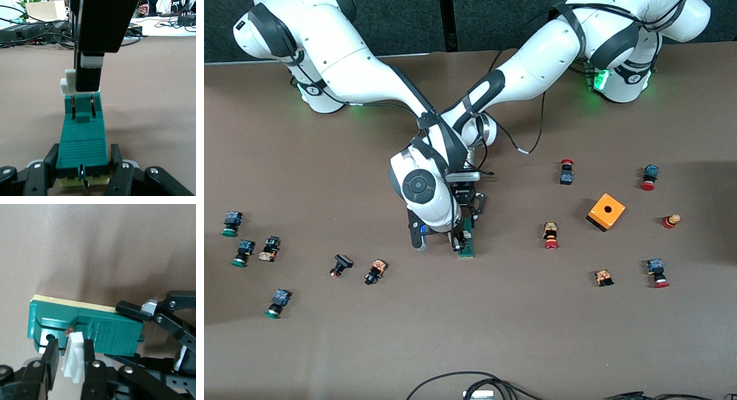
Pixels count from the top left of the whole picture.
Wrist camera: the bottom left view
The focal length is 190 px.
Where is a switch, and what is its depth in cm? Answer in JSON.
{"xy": [92, 331], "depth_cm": 19.2}
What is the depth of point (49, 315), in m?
0.181
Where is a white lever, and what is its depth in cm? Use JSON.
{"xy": [74, 355], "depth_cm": 14.9}
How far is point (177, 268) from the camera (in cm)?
20.2
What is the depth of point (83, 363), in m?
0.142
